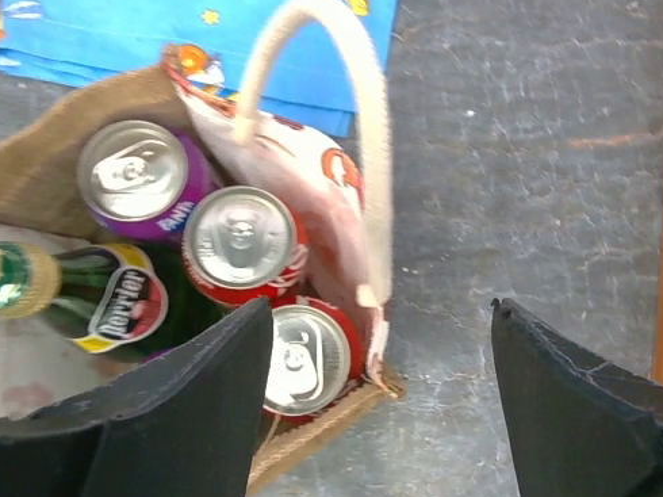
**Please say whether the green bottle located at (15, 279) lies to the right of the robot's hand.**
no

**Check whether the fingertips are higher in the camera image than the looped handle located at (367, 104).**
No.

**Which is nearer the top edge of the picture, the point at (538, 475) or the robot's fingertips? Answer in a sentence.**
The robot's fingertips are nearer the top of the picture than the point at (538, 475).

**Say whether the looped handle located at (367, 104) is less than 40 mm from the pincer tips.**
no

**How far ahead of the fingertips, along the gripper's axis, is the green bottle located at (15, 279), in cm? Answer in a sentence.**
The approach-axis offset between the TCP and the green bottle located at (15, 279) is 3.0 cm.

